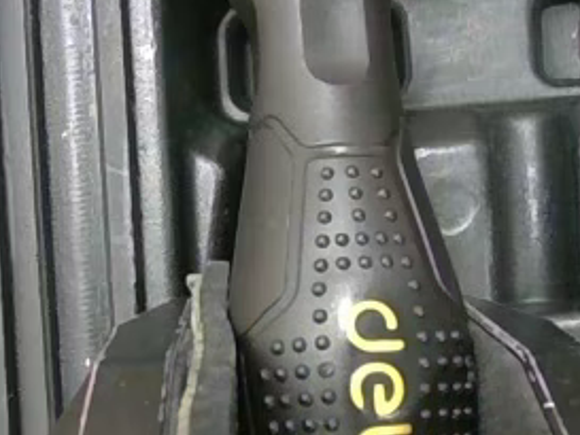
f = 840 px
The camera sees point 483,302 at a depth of 3.3 inches.
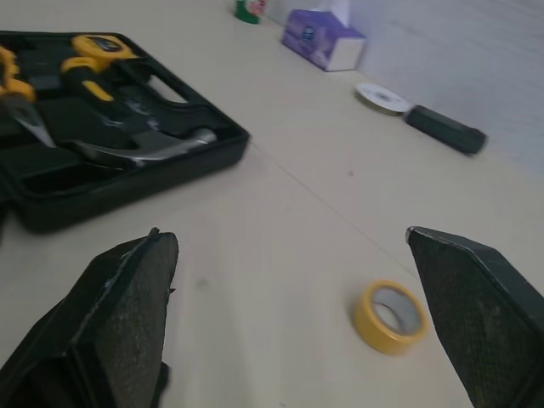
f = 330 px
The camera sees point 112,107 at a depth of 11.3 inches.
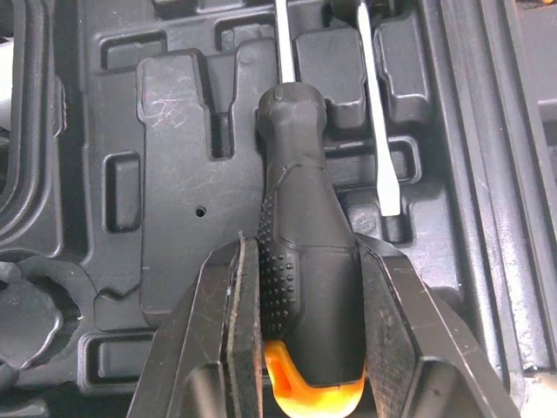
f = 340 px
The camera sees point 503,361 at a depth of 3.6 inches.
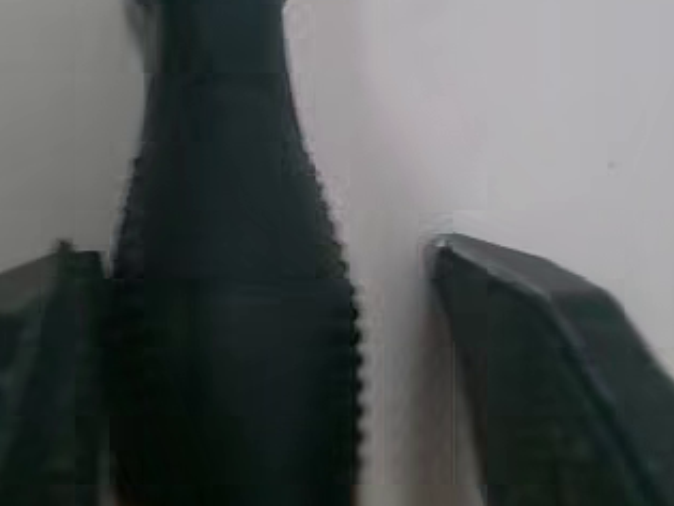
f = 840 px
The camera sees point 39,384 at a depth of 2.6 inches.
